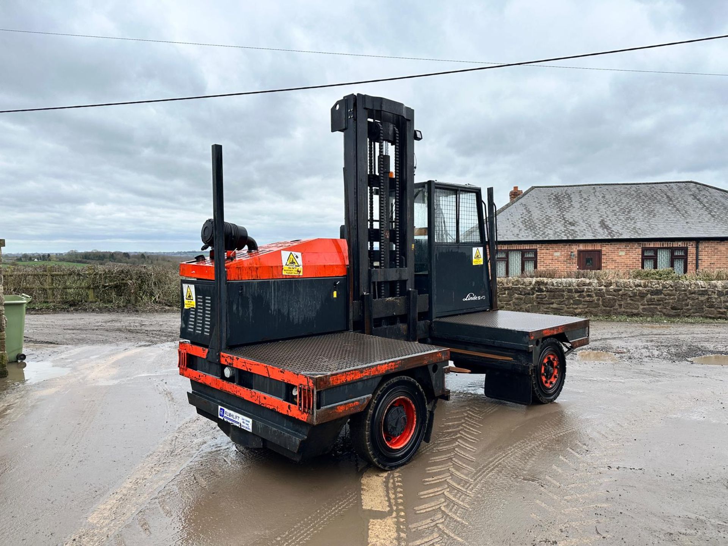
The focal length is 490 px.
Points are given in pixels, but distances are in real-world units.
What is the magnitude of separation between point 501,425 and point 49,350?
363 inches

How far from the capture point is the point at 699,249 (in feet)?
70.0

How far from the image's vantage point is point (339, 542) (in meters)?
3.16

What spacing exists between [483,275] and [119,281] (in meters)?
14.8

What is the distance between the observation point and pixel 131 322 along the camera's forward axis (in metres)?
14.2

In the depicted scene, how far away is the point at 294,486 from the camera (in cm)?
397

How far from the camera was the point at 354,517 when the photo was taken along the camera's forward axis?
11.4 feet

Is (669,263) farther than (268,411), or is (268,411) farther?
(669,263)

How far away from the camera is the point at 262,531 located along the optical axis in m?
3.29

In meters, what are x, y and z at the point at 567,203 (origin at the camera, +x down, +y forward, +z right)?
(-3.74, 25.97, 10.87)

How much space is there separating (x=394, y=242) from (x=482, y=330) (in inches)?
60.7

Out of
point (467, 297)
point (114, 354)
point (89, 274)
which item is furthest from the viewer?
point (89, 274)

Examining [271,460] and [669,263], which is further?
[669,263]

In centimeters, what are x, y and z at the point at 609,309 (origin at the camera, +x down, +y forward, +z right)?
(112, 1479, 746)

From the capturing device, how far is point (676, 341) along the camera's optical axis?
10.9 metres

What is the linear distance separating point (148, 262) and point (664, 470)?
18023mm

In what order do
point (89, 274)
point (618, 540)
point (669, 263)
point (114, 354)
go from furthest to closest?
point (669, 263) > point (89, 274) > point (114, 354) > point (618, 540)

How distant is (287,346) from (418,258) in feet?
8.42

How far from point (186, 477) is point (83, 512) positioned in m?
0.80

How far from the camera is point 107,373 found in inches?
315

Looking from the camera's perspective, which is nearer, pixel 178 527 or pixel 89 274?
pixel 178 527

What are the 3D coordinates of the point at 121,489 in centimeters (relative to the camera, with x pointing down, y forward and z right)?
(176, 395, -197)

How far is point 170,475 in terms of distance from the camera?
13.8 ft
